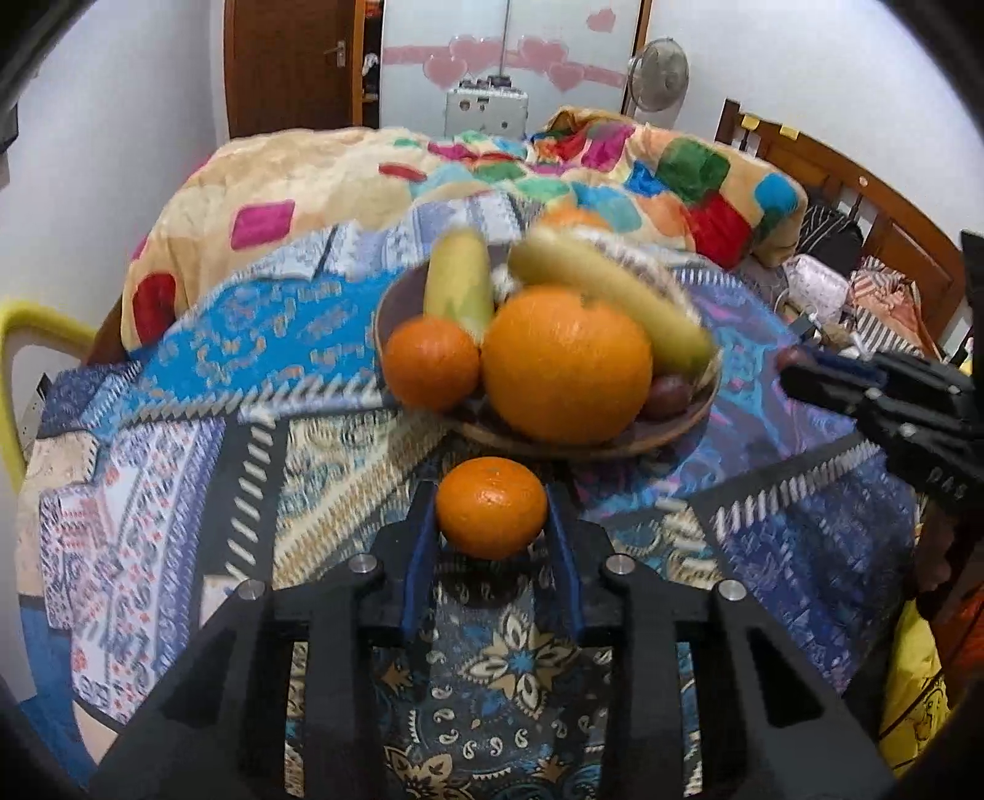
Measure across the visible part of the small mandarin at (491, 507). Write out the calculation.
Actual span ≈ 3.1 cm
Edge pixels: (491, 456), (491, 560)
Span in the image = 560 - 456 = 104 px
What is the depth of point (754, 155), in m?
1.03
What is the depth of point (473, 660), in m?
0.10
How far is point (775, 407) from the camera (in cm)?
19.6
